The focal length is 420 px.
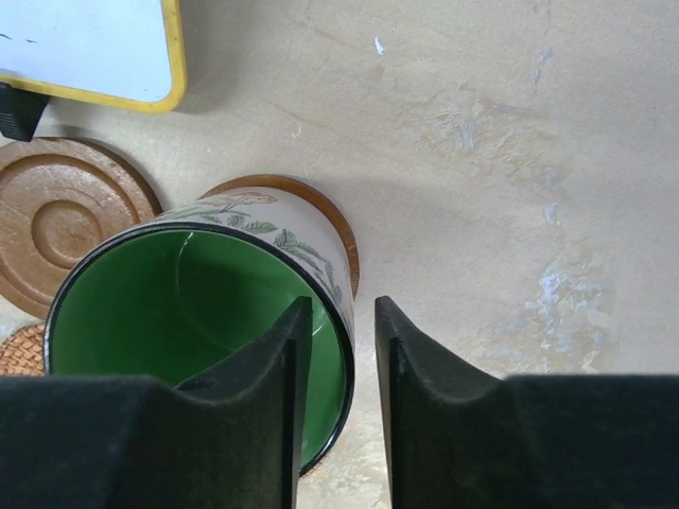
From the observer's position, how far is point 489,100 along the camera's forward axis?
0.23 metres

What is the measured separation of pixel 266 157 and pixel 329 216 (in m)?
0.05

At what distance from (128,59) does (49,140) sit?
0.243ft

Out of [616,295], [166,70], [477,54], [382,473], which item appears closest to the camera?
[166,70]

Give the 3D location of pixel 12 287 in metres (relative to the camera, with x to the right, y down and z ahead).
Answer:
(-0.197, 0.016, 0.242)

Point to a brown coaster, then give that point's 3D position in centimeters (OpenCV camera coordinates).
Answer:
(321, 202), at (-1.4, -3.2, 23.3)

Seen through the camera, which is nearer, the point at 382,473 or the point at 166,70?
the point at 166,70

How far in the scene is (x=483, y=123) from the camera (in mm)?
230

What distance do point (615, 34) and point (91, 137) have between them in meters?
0.29

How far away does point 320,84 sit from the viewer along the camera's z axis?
22.3 cm

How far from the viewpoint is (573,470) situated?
30 millimetres

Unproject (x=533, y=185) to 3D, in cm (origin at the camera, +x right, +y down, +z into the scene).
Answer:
(10.8, -4.3, 24.0)

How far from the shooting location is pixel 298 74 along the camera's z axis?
8.73 inches

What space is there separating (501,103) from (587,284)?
0.12m

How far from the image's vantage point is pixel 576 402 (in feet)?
0.11

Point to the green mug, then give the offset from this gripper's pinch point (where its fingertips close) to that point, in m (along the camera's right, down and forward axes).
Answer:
(202, 319), offset (-0.075, 0.016, 0.070)

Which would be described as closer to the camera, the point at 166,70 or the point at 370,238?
the point at 166,70

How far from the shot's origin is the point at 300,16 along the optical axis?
0.702 ft

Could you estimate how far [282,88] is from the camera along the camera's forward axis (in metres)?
0.22
